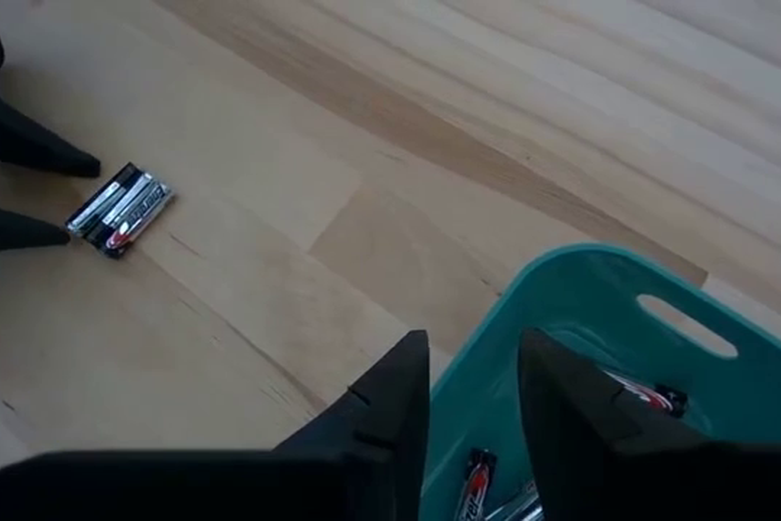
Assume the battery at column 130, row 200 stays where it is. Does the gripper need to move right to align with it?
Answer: No
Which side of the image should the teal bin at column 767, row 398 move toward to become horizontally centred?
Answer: Left
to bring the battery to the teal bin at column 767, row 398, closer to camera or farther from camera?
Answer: Closer
